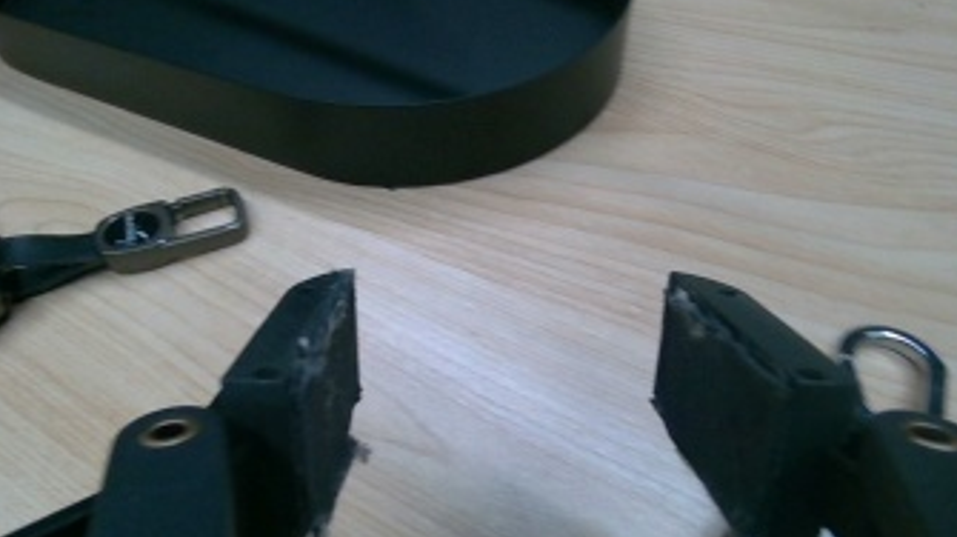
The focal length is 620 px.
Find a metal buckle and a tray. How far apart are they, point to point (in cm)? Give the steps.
Metal buckle: at (141, 244), depth ~ 17.5 cm
Tray: at (389, 69), depth ~ 23.4 cm
Offset in the image plane ~ 9.5 cm
Depth offset = 23.4 - 17.5 = 5.9 cm
Straight-line distance = sqrt(offset in the image plane**2 + depth offset**2) = sqrt(9.5**2 + 5.9**2) = 11.2 cm
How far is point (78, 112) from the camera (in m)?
0.233
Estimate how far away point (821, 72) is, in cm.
22.0
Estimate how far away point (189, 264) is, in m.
0.180
